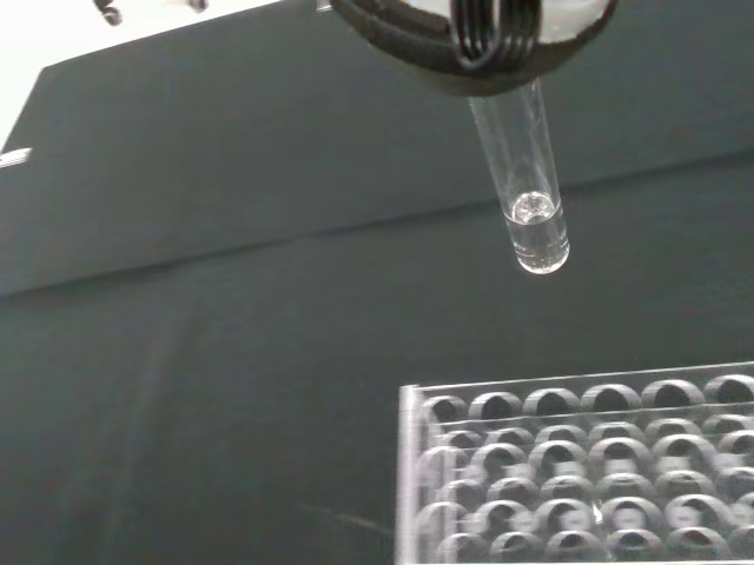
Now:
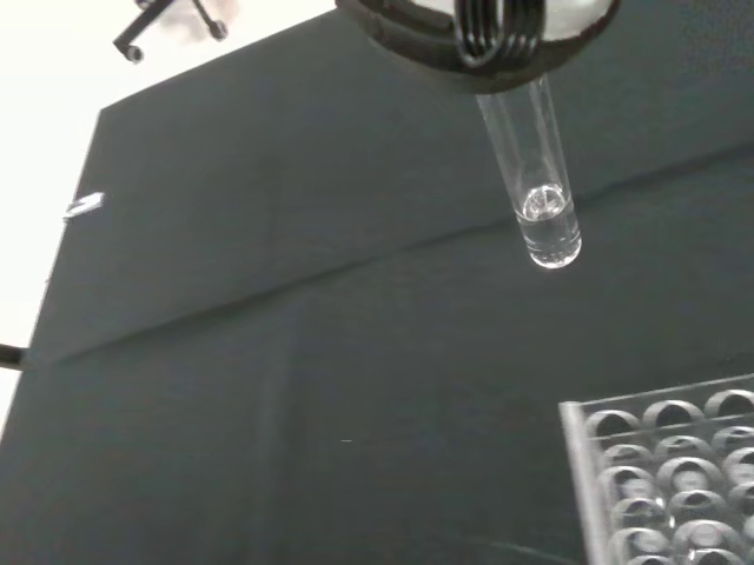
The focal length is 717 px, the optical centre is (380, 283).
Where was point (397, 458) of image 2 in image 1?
[252, 425]
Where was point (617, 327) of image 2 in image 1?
[467, 323]
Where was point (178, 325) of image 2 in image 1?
[77, 282]
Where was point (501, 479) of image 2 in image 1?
[339, 451]
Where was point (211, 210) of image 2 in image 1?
[128, 176]
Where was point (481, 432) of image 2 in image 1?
[331, 407]
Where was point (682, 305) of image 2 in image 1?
[526, 309]
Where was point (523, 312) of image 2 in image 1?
[390, 302]
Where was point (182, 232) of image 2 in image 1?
[97, 194]
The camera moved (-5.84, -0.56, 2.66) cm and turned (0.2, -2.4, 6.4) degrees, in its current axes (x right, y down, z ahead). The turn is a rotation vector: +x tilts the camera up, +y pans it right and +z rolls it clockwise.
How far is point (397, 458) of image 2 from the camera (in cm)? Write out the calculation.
Same point in image 1: (252, 425)
Lens distortion: small
Corrected for the turn = (252, 425) rotated by (-0.2, 2.4, -6.4) degrees = (299, 438)
Parallax in x = 299 − 397 = -98 px
Pixels from centre = 299 − 380 = -81 px
Depth = (focal length × move right − pixels from centre × move ahead) ÷ parallax = (717 × (-5.84) − (-81) × 2.66) ÷ (-98) = (-4187.28 − (-215.46)) ÷ (-98) = -3971.82 ÷ (-98) = 40.5 cm
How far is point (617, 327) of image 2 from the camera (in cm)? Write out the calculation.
Same point in image 1: (467, 323)
Lens distortion: small
Corrected for the turn = (467, 323) rotated by (-0.2, 2.4, -6.4) degrees = (502, 314)
Parallax in x = 502 − 617 = -115 px
Pixels from centre = 502 − 380 = 122 px
Depth = (focal length × move right − pixels from centre × move ahead) ÷ parallax = (717 × (-5.84) − 122 × 2.66) ÷ (-115) = (-4187.28 − 324.52) ÷ (-115) = -4511.8 ÷ (-115) = 39.2 cm
